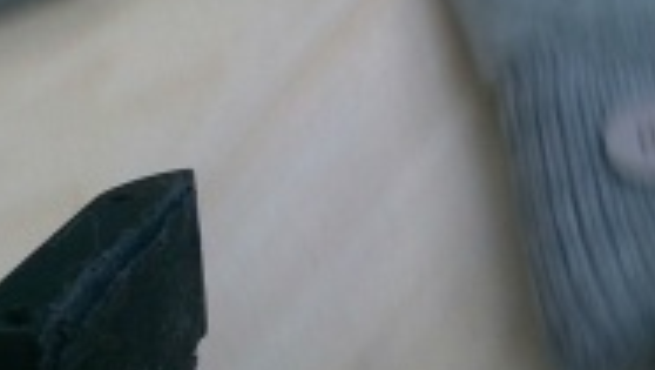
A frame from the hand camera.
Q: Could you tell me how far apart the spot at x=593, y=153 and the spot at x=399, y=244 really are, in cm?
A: The distance is about 4.2 centimetres.
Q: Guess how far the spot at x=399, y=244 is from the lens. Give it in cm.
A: That's 15.4 centimetres.
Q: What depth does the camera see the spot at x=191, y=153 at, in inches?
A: Approximately 6.5 inches.
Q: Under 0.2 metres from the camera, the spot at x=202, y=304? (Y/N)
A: Y
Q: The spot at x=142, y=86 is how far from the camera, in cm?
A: About 17.6 centimetres.
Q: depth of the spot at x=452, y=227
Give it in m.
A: 0.156 metres, roughly.
